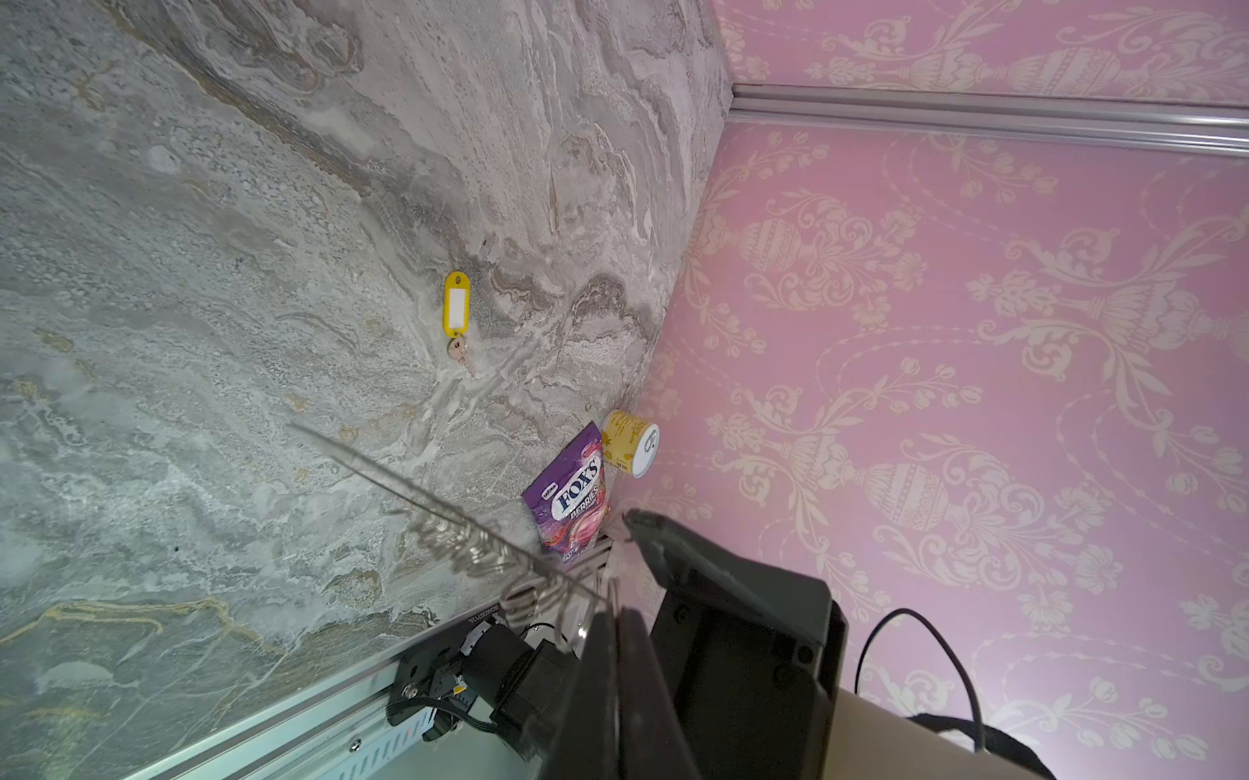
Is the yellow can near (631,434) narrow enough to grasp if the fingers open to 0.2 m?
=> yep
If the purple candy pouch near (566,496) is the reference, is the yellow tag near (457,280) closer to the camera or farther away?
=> closer
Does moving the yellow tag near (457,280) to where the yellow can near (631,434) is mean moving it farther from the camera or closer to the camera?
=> farther
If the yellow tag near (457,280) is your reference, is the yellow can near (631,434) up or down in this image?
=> down
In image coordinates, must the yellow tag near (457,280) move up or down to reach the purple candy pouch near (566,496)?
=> down
